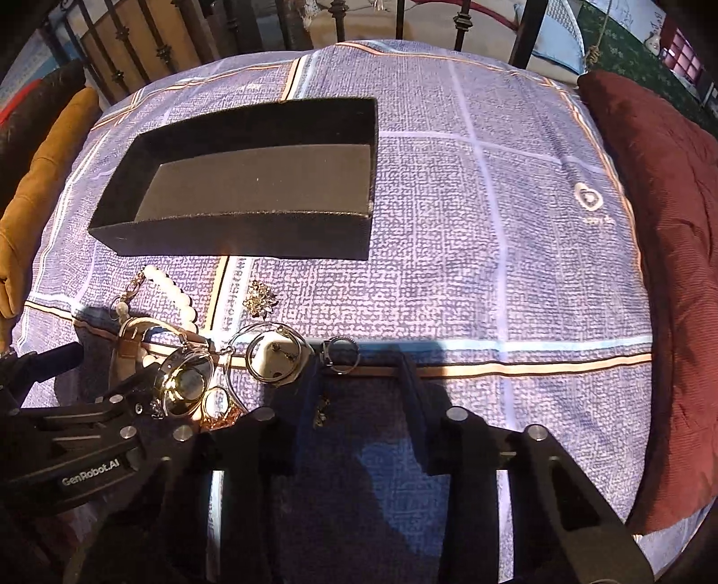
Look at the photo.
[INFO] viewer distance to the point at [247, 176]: 17.0 cm.
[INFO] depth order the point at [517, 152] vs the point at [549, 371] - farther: The point at [517, 152].
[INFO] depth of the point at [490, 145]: 17.2 cm.
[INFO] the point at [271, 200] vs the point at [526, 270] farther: The point at [271, 200].
